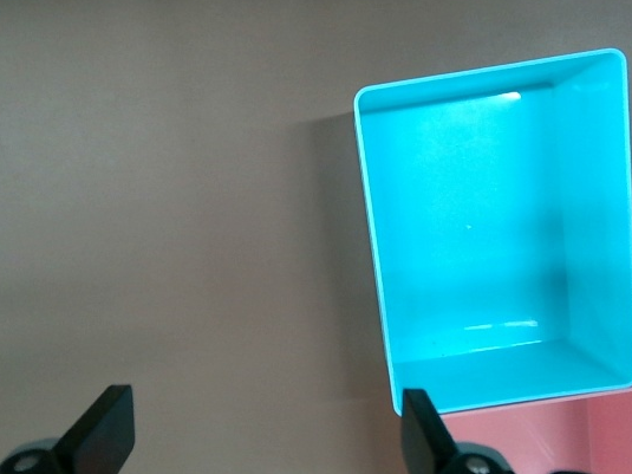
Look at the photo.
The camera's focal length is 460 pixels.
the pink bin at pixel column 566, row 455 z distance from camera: 0.58 m
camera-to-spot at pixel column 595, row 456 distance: 0.57 m
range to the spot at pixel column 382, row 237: 0.53 m
